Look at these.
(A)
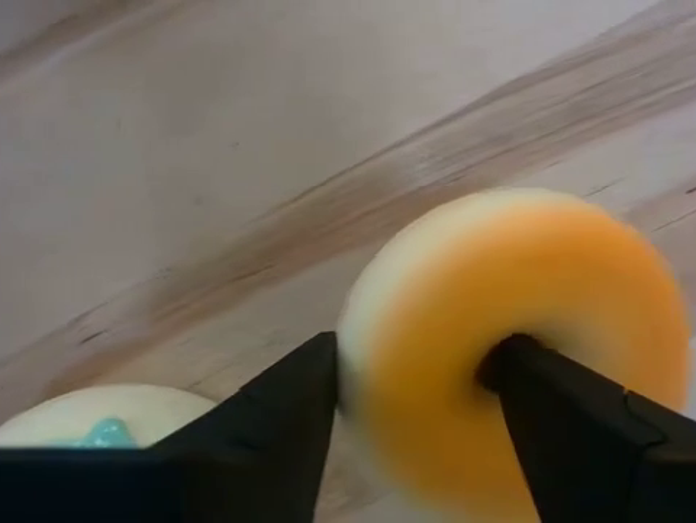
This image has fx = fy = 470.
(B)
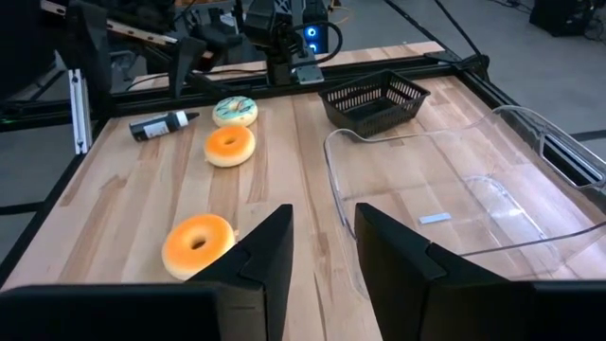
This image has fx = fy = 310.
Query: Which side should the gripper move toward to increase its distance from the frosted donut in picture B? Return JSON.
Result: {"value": "right"}
